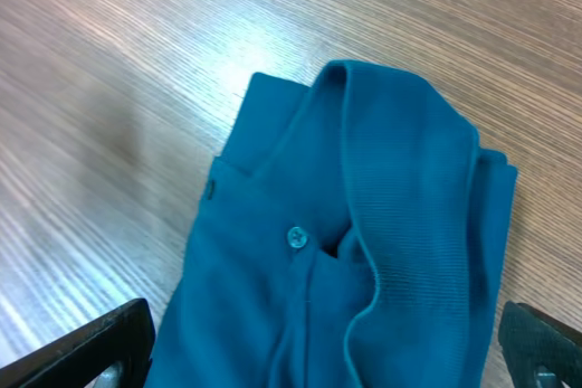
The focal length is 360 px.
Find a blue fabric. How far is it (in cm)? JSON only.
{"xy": [353, 162], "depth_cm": 16.8}
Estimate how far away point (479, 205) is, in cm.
20.2
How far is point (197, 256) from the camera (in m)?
0.20
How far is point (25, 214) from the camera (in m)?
0.30
